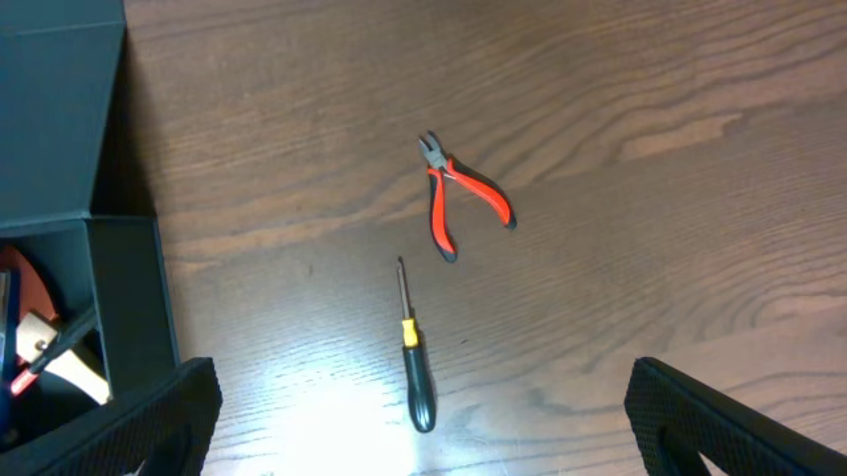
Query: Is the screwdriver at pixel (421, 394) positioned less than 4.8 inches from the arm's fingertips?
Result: nope
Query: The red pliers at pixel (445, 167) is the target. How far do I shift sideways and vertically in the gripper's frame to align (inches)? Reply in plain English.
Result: To center the red pliers at pixel (445, 167) on the tool axis, the gripper moves 0.8 inches right and 1.1 inches down.
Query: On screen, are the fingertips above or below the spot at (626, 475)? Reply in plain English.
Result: In the photo, the fingertips are above the spot at (626, 475).
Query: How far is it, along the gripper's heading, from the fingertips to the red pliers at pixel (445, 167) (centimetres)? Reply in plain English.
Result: The red pliers at pixel (445, 167) lies ahead of the gripper tips, along the gripper axis, by 28.5 centimetres.
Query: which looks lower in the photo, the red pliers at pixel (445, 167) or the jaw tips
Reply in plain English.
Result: In the photo, the jaw tips appear lower than the red pliers at pixel (445, 167).
